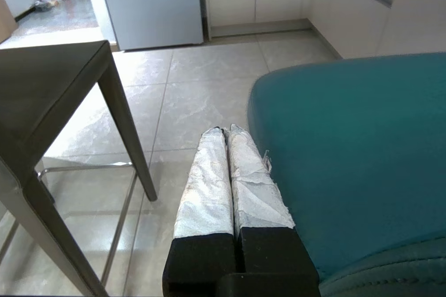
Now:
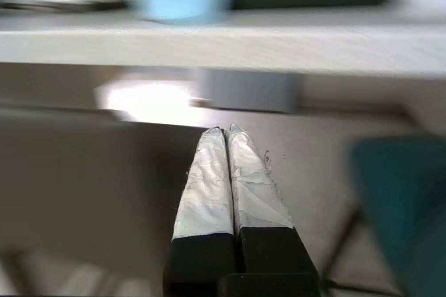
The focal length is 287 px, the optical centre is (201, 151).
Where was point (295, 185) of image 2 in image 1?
[213, 109]
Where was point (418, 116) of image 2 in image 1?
[320, 27]
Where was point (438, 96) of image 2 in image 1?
[332, 3]
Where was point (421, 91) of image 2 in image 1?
[320, 2]
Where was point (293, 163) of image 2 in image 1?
[211, 90]
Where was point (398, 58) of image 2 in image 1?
out of view
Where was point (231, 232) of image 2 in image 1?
on the gripper
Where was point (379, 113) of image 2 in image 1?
[289, 32]
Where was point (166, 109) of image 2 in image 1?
hidden
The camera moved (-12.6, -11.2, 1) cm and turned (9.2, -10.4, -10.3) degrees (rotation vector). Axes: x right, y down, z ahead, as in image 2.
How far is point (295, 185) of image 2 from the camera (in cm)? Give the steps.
Same point in image 1: (213, 109)
Lens distortion: small
With the camera's turn undone = (213, 109) rotated by (-9.2, 10.4, 10.3) degrees = (269, 162)
Shift in x = 269 - 295 = -26 px
Pixels from centre = 269 - 201 = 68 px
Depth = (focal length · move right - pixels from centre · move ahead) / shift = (287 · (-12.6) - 68 · 1) / (-26) = (-3616.2 - 68) / (-26) = -3684.2 / (-26) = 141.7 cm
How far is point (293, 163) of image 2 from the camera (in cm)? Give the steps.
Same point in image 1: (211, 90)
Lens distortion: small
With the camera's turn undone = (211, 90) rotated by (-9.2, 10.4, 10.3) degrees = (270, 143)
Shift in x = 270 - 293 = -23 px
Pixels from centre = 270 - 201 = 69 px
Depth = (focal length · move right - pixels from centre · move ahead) / shift = (287 · (-12.6) - 69 · 1) / (-23) = (-3616.2 - 69) / (-23) = -3685.2 / (-23) = 160.2 cm
